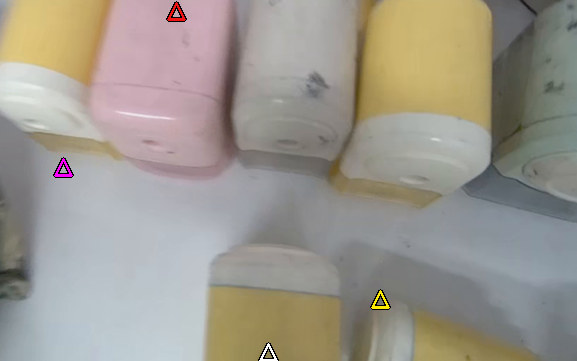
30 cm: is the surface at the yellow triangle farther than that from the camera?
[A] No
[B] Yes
[A]
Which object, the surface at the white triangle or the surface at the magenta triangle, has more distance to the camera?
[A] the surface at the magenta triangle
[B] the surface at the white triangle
[A]
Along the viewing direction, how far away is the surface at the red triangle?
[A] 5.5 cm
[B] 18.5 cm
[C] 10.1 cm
[B]
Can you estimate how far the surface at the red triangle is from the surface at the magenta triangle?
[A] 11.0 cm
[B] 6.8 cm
[A]
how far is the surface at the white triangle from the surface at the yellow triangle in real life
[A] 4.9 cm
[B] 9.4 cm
[B]
